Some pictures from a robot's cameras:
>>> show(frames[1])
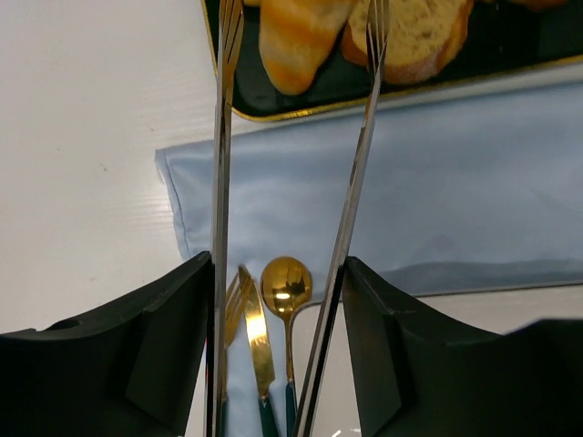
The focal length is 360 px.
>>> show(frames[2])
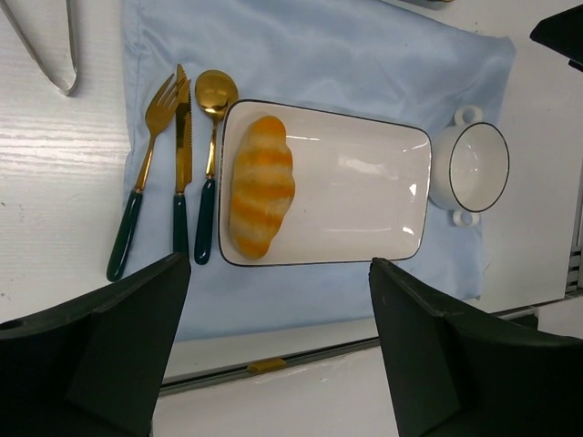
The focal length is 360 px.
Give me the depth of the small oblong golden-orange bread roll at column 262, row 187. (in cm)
31.6 centimetres.
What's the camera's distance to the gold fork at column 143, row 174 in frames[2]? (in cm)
31.0 centimetres.
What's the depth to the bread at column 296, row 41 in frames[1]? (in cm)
22.1 centimetres.
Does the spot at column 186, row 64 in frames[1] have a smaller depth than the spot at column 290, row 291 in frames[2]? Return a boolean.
True
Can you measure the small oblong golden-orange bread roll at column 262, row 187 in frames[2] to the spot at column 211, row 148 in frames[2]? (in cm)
6.4 centimetres.
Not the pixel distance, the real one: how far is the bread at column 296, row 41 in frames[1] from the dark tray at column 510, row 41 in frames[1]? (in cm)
15.1 centimetres.
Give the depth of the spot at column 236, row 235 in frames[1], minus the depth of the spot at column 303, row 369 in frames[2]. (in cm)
-13.2 centimetres.
